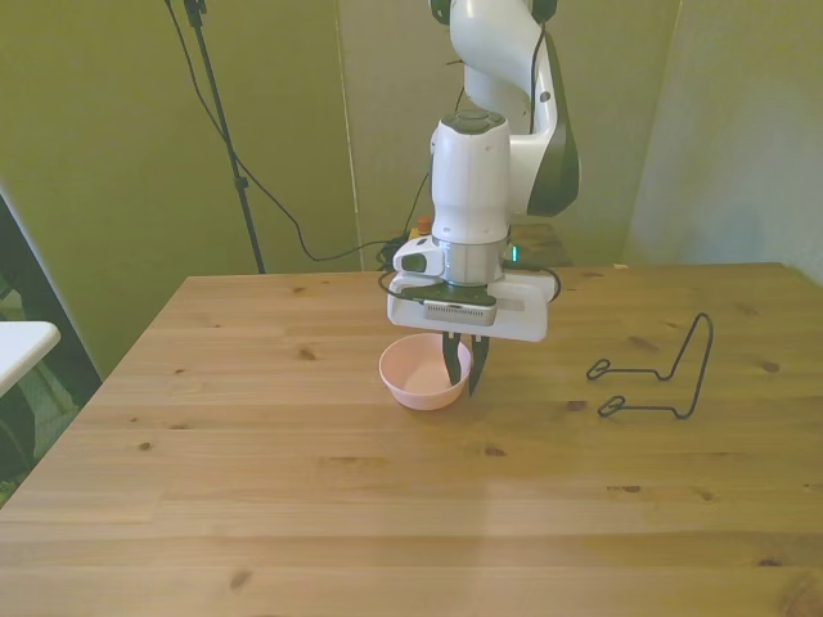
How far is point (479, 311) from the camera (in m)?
0.611
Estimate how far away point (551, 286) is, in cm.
58.7
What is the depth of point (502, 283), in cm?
58.8
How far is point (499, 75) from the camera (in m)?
0.703
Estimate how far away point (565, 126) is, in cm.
61.1
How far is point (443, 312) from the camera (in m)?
0.626
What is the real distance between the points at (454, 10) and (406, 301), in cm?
39.6
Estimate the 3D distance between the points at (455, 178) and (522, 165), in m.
0.109
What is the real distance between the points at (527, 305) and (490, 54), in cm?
34.4
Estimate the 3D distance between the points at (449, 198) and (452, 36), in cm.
30.1
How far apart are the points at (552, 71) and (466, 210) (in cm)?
24.7
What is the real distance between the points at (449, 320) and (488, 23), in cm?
38.4
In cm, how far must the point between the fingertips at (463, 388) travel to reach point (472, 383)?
2.5
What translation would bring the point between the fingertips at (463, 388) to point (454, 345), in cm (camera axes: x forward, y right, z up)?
-3.6, -1.5, 6.1
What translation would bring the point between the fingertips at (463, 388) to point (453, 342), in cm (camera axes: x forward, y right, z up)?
-3.7, -1.7, 6.4
